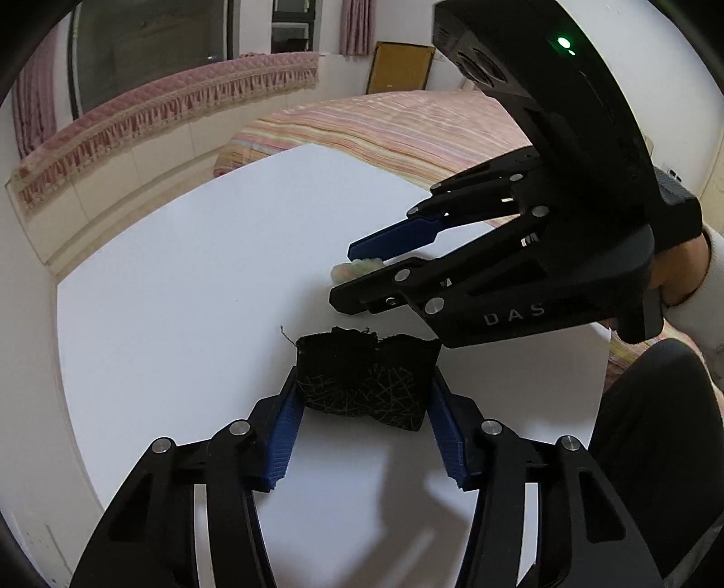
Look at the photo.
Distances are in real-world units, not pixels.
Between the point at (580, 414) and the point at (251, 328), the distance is 21 cm.
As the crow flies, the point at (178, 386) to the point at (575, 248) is 18 cm.
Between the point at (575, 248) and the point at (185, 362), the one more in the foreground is the point at (575, 248).
